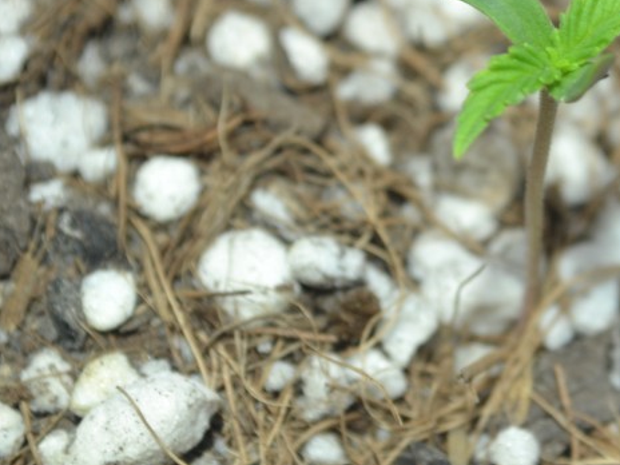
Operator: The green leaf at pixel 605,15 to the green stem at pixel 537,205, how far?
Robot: Roughly 1.9cm.
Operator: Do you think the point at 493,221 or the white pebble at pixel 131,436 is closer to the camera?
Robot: The white pebble at pixel 131,436.
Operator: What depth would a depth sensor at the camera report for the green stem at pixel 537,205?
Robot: Roughly 14.0cm.
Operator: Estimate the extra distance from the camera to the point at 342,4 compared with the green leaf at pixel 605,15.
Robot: Roughly 3.1cm.
